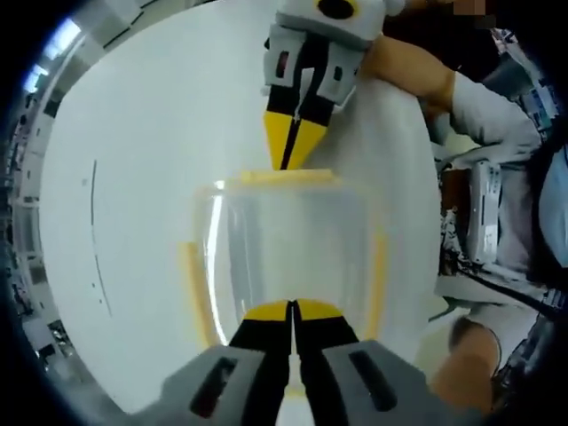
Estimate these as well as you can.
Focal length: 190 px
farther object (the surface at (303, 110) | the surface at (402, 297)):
the surface at (402, 297)
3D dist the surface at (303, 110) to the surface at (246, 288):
19 cm
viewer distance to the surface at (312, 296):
20 cm
